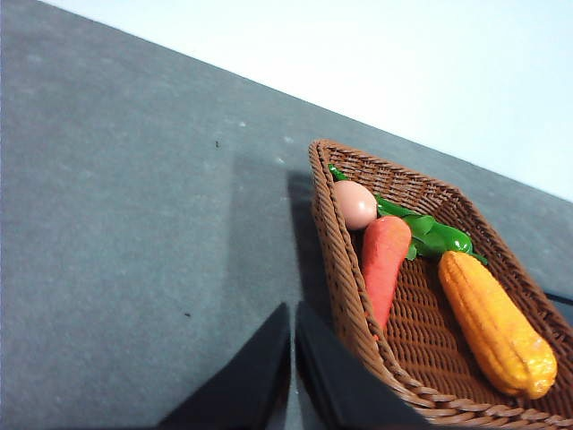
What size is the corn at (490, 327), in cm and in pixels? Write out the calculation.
Physical size ~ 12.5 cm
Opposite edges: (439, 263), (543, 393)
Apparent size = sqrt((543 - 439)**2 + (393 - 263)**2) = 166 px
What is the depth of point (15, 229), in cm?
25.7
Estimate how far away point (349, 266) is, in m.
0.255
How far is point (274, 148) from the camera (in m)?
0.510
